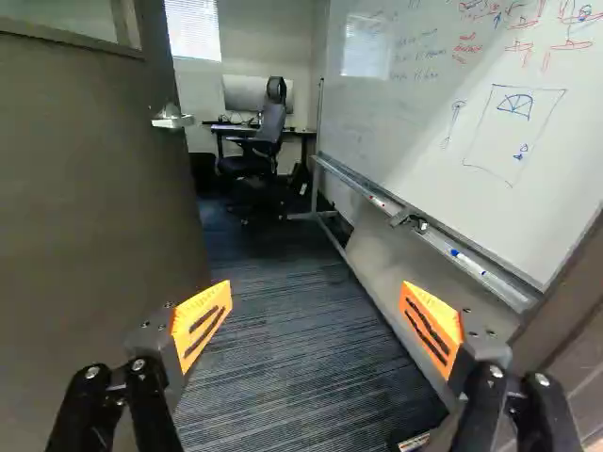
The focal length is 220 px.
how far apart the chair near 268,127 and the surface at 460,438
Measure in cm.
233.2

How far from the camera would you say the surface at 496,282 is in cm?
62.6

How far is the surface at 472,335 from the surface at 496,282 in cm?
67.6

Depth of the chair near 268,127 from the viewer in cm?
209.4

